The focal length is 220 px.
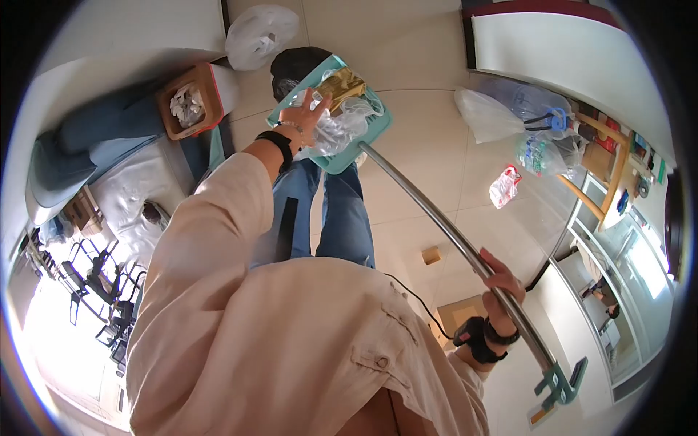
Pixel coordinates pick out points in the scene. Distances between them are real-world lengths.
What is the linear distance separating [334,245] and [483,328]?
436mm

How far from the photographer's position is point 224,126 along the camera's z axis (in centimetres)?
78.4

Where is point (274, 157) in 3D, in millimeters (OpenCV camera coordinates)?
(-98, -98, 299)

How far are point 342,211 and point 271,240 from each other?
325 mm

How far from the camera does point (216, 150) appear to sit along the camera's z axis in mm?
780

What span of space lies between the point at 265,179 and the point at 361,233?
43.1cm

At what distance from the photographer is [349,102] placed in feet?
1.738

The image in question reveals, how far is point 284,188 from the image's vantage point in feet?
2.019

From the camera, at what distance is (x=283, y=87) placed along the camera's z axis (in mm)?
636

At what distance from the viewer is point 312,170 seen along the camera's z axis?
89.9cm

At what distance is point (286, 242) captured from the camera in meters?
0.434

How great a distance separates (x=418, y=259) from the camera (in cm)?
208.0

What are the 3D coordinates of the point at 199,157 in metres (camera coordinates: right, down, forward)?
(-0.608, -0.291, 0.771)

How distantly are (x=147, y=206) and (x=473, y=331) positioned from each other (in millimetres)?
1124

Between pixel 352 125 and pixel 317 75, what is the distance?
18.6 centimetres

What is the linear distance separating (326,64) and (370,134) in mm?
230

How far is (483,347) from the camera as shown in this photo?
0.269 metres

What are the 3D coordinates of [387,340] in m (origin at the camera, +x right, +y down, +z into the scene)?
(0.046, 0.119, 0.207)
